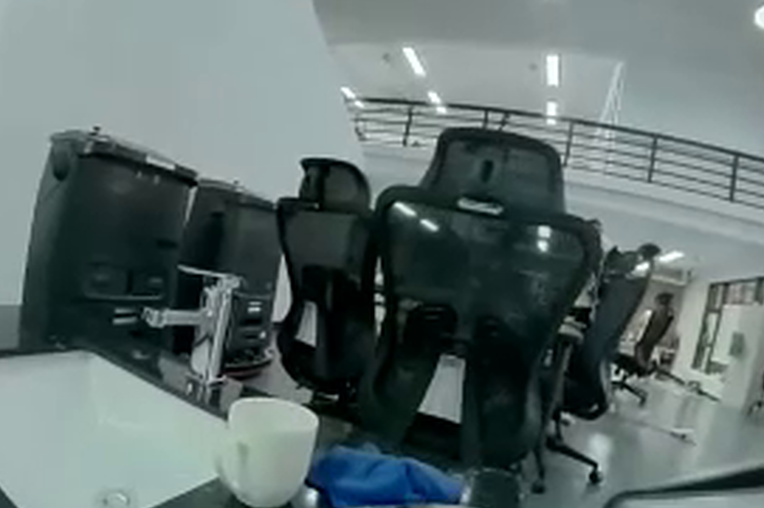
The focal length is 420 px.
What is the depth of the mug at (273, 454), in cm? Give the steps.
Real size ≈ 7.4 cm
Opposite edges: (224, 440), (308, 464)
Size in the image = √((308 - 224)² + (464 - 440)²) = 87 px
Depth = focal length · real size / size in the image = 420 · 7.4 / 87 = 35.7 cm
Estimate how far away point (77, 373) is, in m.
0.602
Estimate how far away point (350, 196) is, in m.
1.390
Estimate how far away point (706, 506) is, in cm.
11.7
